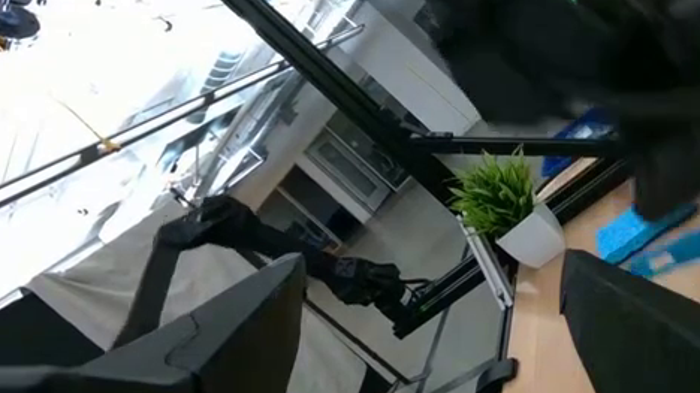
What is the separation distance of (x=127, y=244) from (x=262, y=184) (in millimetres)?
2904

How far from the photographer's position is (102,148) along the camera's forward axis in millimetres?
3114

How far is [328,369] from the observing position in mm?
2584

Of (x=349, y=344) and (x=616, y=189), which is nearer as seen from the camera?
(x=616, y=189)

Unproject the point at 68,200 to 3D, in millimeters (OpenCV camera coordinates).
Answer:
(-2343, 36, 4155)

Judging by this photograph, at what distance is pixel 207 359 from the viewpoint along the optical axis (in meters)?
0.063

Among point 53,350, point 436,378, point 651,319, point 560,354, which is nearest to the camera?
point 651,319

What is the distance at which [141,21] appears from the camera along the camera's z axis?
3.553m

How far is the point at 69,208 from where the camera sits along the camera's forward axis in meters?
4.193

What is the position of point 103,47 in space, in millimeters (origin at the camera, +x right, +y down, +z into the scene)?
(-1693, -1034, 3404)

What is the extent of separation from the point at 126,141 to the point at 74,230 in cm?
141.7

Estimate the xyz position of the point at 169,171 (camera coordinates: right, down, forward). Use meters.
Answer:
(-1.709, -0.244, 4.706)

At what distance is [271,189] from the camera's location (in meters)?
5.253

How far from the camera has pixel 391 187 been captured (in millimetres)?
5175

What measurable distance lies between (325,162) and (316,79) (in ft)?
14.873

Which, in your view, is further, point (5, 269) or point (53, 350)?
point (5, 269)

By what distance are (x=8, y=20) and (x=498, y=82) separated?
9.987ft

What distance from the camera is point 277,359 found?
0.284 feet

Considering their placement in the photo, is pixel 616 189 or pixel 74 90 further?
pixel 74 90

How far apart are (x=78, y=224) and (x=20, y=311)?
2.675 metres

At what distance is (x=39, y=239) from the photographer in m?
4.084

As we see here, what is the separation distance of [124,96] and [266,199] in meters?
1.862

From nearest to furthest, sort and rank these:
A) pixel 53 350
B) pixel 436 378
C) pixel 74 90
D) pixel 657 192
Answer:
pixel 657 192, pixel 53 350, pixel 436 378, pixel 74 90
